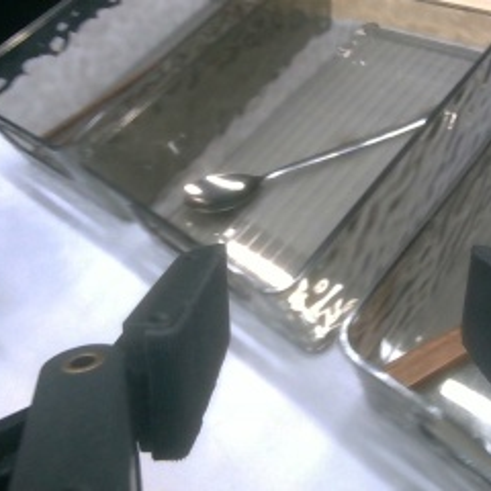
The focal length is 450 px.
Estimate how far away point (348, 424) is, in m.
0.212
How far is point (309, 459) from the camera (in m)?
0.207
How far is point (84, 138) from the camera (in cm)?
25.4
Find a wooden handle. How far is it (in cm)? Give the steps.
Position in the image: (438, 354)
Edge pixels: (420, 344), (435, 373)
Apparent span = √((435 - 420)² + (373 - 344)²) = 33 px
True span ≈ 1.4 cm
Distance = focal length · true span / apparent span = 450 · 1.4 / 33 = 19.1 cm
